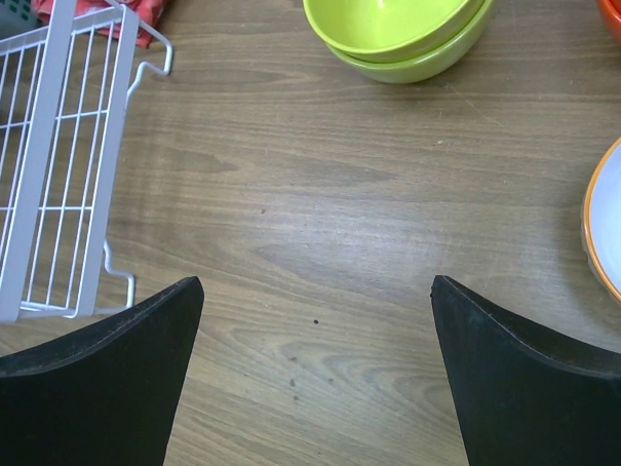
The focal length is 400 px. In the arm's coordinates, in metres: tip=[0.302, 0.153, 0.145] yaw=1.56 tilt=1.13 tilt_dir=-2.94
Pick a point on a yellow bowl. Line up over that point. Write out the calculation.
Yellow bowl: pixel (380, 24)
Spot straight below the gripper: (399, 301)
Error right in the picture ≈ 0.005 m (as if seen from straight overhead; perspective puts the point's pixel left of the landing spot)
Error up in the picture ≈ 0.178 m
Picture right, in the arm's axes = (cos(yaw), sin(yaw)) = (cos(1.56), sin(1.56)) = (0.011, 1.000)
Picture up, in the arm's axes = (-sin(yaw), cos(yaw)) = (-1.000, 0.011)
Move = error right * picture right + error up * picture up = 0.005 * (0.011, 1.000) + 0.178 * (-1.000, 0.011) = (-0.178, 0.007) m
New position = tip + move = (0.302, 0.153) + (-0.178, 0.007) = (0.124, 0.160) m
Distance to move = sqrt((-0.178)^2 + 0.007^2) = 0.178 m
Lined up to begin with (within 0.02 m)? 0.178 >= 0.02, so no
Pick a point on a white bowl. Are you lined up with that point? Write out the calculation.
White bowl: pixel (619, 217)
Spot straight below the gripper: (399, 301)
Error right in the picture ≈ 0.120 m
Error up in the picture ≈ 0.036 m
Picture right, in the arm's axes = (cos(yaw), sin(yaw)) = (cos(1.56), sin(1.56)) = (0.011, 1.000)
Picture up, in the arm's axes = (-sin(yaw), cos(yaw)) = (-1.000, 0.011)
Move = error right * picture right + error up * picture up = 0.120 * (0.011, 1.000) + 0.036 * (-1.000, 0.011) = (-0.035, 0.120) m
New position = tip + move = (0.302, 0.153) + (-0.035, 0.120) = (0.267, 0.273) m
Distance to move = sqrt((-0.035)^2 + 0.120^2) = 0.125 m
Lined up (within 0.02 m)? 0.125 >= 0.02, so no
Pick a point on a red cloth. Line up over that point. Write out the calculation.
Red cloth: pixel (151, 8)
Spot straight below the gripper: (399, 301)
Error right in the picture ≈ -0.211 m
Error up in the picture ≈ 0.270 m
Picture right, in the arm's axes = (cos(yaw), sin(yaw)) = (cos(1.56), sin(1.56)) = (0.011, 1.000)
Picture up, in the arm's axes = (-sin(yaw), cos(yaw)) = (-1.000, 0.011)
Move = error right * picture right + error up * picture up = -0.211 * (0.011, 1.000) + 0.270 * (-1.000, 0.011) = (-0.272, -0.208) m
New position = tip + move = (0.302, 0.153) + (-0.272, -0.208) = (0.030, -0.055) m
Distance to move = sqrt((-0.272)^2 + (-0.208)^2) = 0.342 m
Lined up to begin with (within 0.02 m)? 0.342 >= 0.02, so no
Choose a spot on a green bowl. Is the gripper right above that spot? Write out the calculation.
Green bowl: pixel (425, 67)
Spot straight below the gripper: (399, 301)
Error right in the picture ≈ 0.035 m
Error up in the picture ≈ 0.129 m
Picture right, in the arm's axes = (cos(yaw), sin(yaw)) = (cos(1.56), sin(1.56)) = (0.011, 1.000)
Picture up, in the arm's axes = (-sin(yaw), cos(yaw)) = (-1.000, 0.011)
Move = error right * picture right + error up * picture up = 0.035 * (0.011, 1.000) + 0.129 * (-1.000, 0.011) = (-0.129, 0.036) m
New position = tip + move = (0.302, 0.153) + (-0.129, 0.036) = (0.173, 0.189) m
Distance to move = sqrt((-0.129)^2 + 0.036^2) = 0.134 m
Lined up (within 0.02 m)? 0.134 >= 0.02, so no
